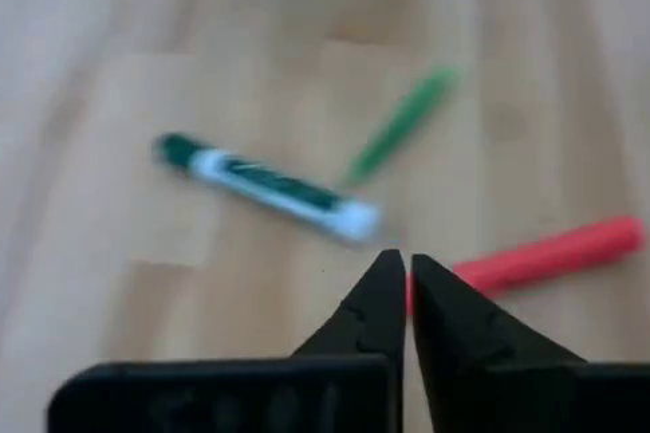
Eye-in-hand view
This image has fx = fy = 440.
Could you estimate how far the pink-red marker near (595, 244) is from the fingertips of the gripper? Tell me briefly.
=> 135 millimeters, roughly.
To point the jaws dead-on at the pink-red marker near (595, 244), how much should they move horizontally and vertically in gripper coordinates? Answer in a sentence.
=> You'd move 96 millimeters right and 36 millimeters down.
